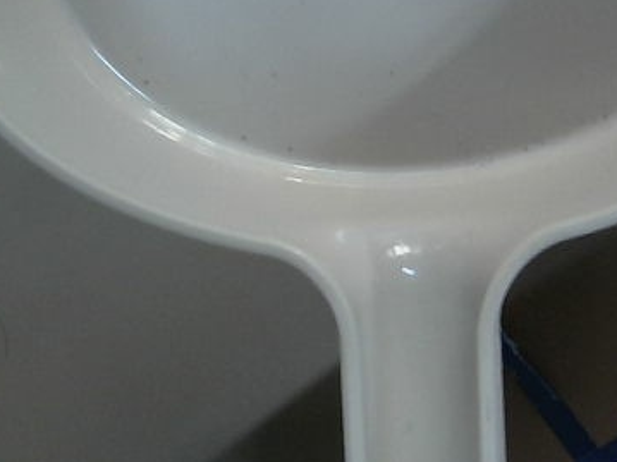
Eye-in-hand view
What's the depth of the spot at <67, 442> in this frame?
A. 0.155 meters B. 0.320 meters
B

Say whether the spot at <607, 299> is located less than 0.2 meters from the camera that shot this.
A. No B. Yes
A

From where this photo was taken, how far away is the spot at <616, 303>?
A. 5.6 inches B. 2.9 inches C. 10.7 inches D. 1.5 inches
C

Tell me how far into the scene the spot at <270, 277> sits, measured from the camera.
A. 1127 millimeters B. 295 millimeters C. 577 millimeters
B

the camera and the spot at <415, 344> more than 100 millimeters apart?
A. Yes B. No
A

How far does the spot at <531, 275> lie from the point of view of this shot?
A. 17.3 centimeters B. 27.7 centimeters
B

